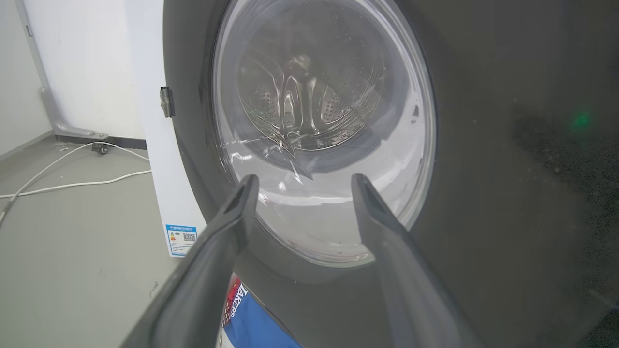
- the camera and pixel (42, 102) more than 200 cm apart? (Y/N)
- N.
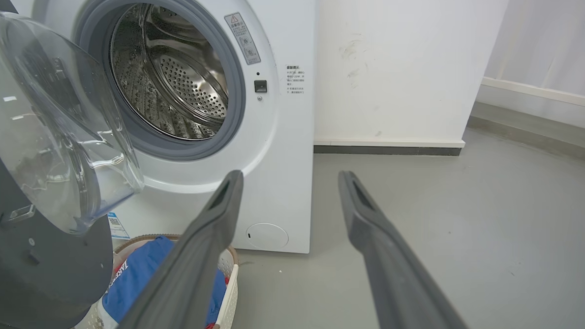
- the camera and pixel (147, 204) more than 30 cm apart? (Y/N)
- Y.
